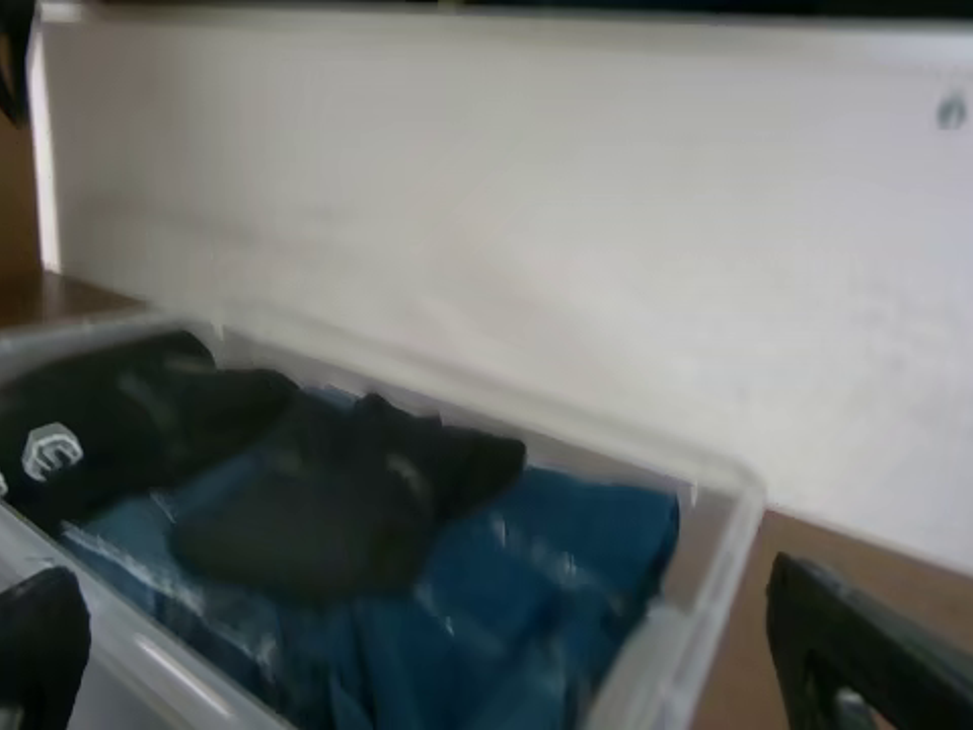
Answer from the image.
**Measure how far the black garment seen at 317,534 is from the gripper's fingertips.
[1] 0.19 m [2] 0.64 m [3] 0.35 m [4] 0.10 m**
1

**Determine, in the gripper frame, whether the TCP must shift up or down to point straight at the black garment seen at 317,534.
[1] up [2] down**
2

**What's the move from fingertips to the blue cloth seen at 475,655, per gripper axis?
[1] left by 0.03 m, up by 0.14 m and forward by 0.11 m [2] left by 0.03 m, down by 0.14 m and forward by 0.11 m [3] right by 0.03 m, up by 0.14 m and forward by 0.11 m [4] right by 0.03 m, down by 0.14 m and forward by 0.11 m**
4

